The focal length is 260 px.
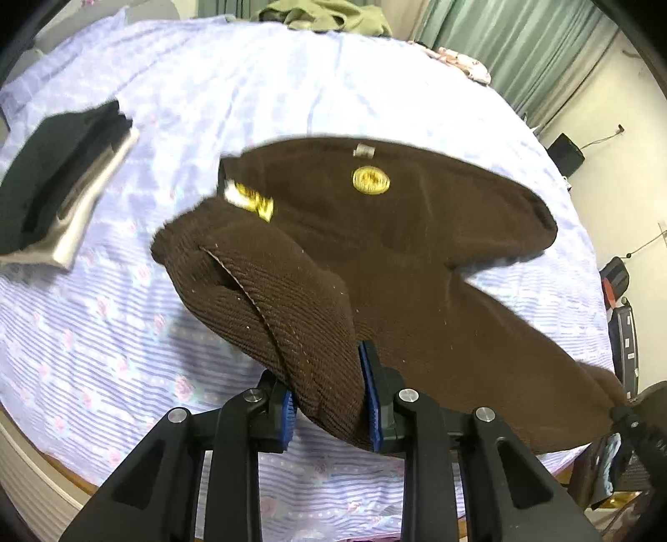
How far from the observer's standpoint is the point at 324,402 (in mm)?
80

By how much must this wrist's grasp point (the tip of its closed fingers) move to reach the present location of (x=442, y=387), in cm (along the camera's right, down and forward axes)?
(8.9, 4.8, 4.6)

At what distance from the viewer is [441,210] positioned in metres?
0.28

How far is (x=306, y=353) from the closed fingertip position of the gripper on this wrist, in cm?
4.9

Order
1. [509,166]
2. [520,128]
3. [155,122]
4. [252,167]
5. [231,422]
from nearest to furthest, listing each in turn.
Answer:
[231,422] < [252,167] < [155,122] < [509,166] < [520,128]

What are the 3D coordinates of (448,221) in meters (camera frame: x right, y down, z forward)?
(0.138, -0.072, 0.270)

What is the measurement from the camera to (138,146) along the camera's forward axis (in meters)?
0.27

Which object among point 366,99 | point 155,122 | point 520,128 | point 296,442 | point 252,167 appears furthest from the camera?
point 520,128

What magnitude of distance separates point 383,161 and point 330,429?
298 millimetres

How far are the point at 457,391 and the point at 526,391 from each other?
0.10 m

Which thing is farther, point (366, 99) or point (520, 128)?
point (520, 128)

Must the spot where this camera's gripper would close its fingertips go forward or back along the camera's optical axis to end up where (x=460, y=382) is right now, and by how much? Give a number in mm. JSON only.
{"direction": "forward", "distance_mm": 52}

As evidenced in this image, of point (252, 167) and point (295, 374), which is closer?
point (295, 374)

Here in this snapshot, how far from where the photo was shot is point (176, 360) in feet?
0.63

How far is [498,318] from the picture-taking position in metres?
0.22

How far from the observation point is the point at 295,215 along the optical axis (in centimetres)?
22.2

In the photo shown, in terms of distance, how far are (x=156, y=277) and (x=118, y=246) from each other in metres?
0.08

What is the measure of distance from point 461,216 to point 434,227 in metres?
0.06

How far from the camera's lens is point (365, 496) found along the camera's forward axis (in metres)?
0.18

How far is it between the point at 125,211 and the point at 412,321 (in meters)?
0.34

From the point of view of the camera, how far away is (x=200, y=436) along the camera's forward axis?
0.06 m

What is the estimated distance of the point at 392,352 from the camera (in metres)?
0.18

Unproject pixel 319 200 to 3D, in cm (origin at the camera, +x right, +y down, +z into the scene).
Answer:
(-1.0, -7.9, 23.7)

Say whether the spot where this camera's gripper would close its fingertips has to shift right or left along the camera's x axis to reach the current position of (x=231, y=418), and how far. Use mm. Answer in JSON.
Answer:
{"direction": "left", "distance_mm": 30}

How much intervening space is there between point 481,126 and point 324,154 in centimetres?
50.6

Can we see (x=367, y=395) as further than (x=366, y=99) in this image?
No

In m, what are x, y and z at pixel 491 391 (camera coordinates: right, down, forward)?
(0.147, 0.099, 0.185)
